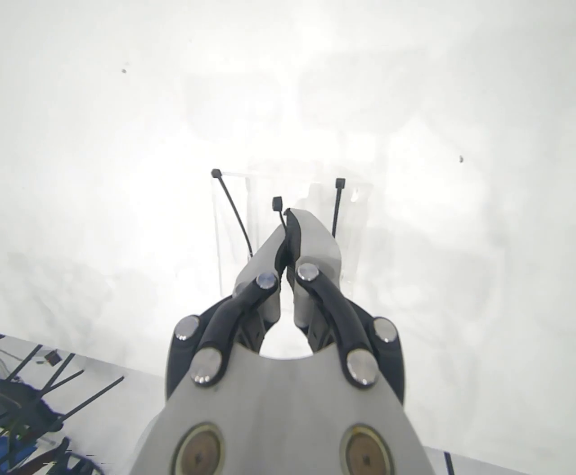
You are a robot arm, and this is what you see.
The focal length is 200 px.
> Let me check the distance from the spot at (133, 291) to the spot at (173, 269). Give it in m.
0.079 m
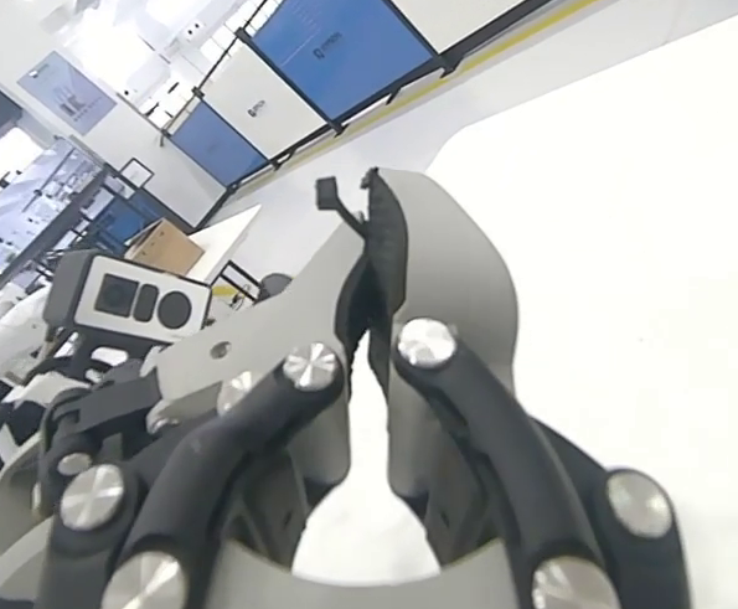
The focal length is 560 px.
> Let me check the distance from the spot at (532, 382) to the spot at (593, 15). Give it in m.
2.355 m
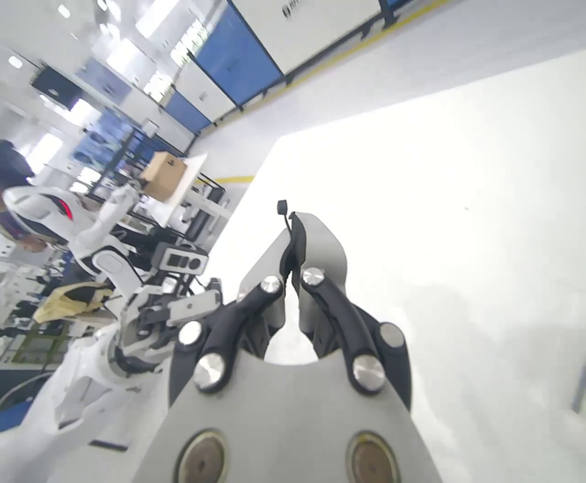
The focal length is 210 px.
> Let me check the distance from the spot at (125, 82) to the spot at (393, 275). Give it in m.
5.293 m
